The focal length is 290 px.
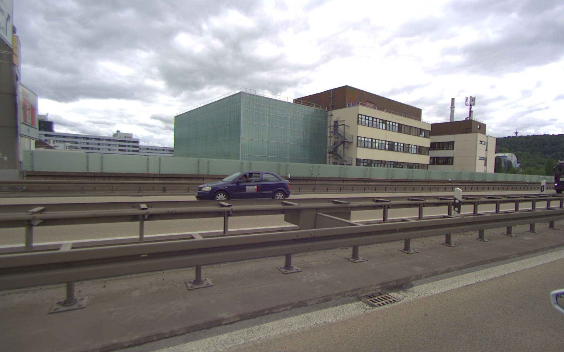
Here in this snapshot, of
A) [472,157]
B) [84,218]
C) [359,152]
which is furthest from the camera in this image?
[472,157]

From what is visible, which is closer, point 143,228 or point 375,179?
point 143,228

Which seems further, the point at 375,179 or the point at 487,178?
the point at 487,178

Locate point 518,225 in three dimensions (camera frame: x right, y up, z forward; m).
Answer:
(6.91, -1.35, 8.52)

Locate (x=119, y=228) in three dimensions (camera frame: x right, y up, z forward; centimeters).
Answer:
(-347, -103, 610)

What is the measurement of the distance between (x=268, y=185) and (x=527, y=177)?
166 ft

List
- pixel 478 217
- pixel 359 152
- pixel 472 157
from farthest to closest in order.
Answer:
pixel 472 157, pixel 359 152, pixel 478 217

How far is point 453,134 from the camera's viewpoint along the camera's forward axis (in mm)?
79595

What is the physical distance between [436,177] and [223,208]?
105ft

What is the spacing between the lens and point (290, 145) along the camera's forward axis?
56960 mm

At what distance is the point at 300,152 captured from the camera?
58.5m

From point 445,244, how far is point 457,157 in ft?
280

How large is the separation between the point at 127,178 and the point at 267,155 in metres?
38.5

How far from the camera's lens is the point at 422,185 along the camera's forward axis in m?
30.7

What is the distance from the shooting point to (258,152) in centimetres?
5209

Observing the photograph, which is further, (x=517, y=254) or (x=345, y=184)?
(x=345, y=184)

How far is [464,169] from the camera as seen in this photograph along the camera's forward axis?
254 ft

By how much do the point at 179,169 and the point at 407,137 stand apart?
63.3 m

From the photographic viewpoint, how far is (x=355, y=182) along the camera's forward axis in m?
24.0

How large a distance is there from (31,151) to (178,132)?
60410 millimetres

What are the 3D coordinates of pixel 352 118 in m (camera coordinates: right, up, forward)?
(13.56, 11.33, 57.54)

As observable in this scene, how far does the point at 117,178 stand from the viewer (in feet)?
50.7

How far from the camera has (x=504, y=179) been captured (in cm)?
4050
